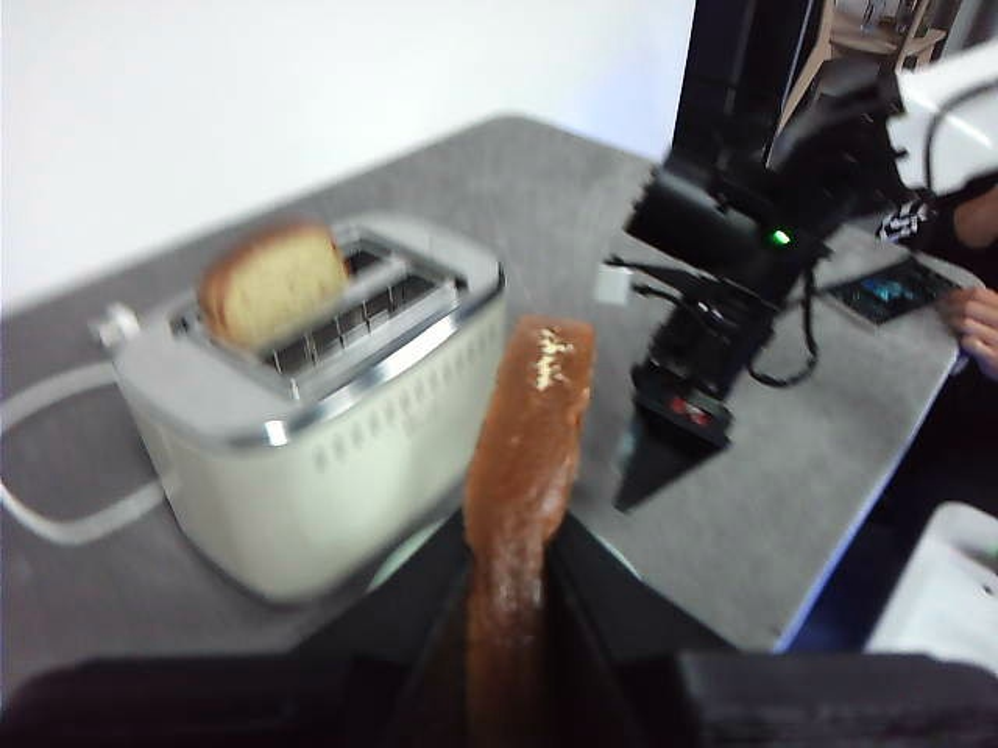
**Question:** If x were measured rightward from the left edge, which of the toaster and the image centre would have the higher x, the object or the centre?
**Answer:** The centre.

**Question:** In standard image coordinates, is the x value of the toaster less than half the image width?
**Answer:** Yes.

